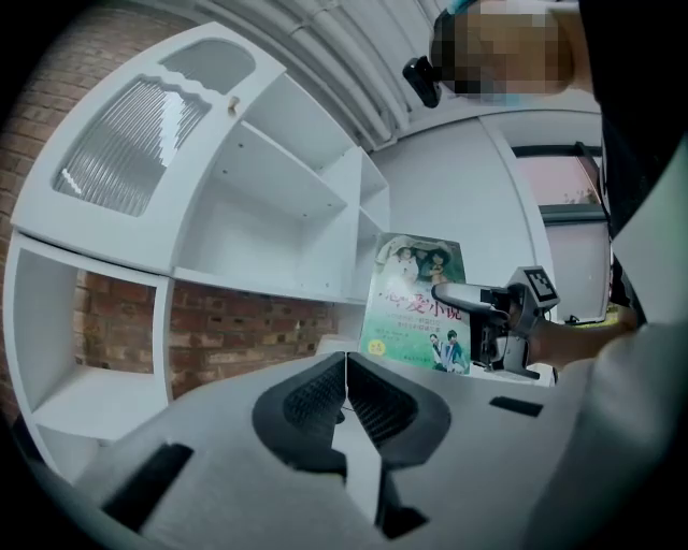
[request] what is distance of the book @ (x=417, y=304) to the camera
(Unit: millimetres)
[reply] 209 mm
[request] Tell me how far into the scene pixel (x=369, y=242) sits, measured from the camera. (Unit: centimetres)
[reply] 77.8 cm
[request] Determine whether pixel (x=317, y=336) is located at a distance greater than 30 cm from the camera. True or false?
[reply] true
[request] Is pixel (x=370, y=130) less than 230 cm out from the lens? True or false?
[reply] true
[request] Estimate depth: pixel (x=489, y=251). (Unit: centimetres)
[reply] 68.5 cm
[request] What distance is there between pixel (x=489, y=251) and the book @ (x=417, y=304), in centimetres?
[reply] 83.5 cm
